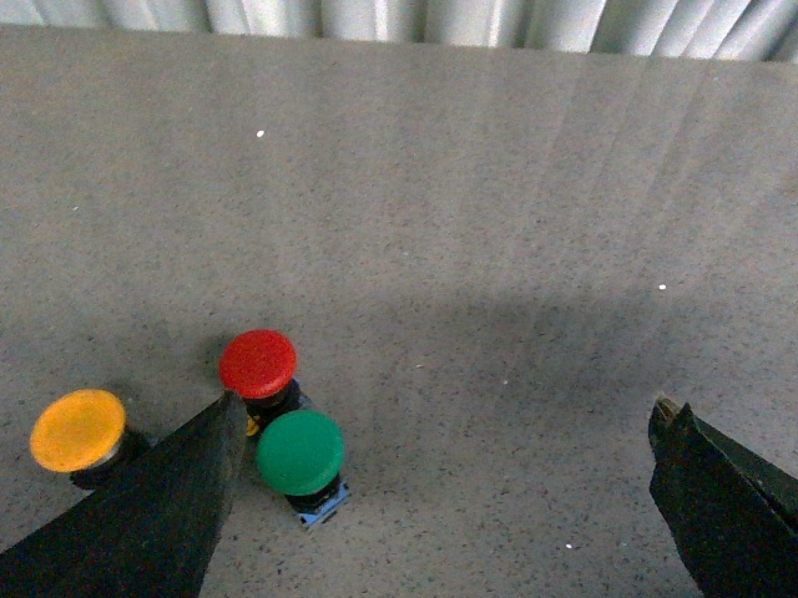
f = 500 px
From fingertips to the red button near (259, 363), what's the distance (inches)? 6.3 inches.
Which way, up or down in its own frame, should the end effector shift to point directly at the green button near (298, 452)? Down.
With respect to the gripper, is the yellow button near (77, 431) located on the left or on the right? Left.
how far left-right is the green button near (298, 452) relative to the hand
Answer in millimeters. 51 millimeters left.
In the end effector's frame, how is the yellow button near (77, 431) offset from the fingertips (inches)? 5.7 inches left; 3.2 inches down; 3.1 inches forward.
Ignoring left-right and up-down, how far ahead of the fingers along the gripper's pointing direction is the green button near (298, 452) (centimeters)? 7.5 centimeters.
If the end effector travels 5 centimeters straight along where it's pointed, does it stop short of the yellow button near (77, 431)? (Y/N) Y.
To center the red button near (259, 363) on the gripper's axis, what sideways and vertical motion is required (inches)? 3.0 inches left; 3.0 inches down.
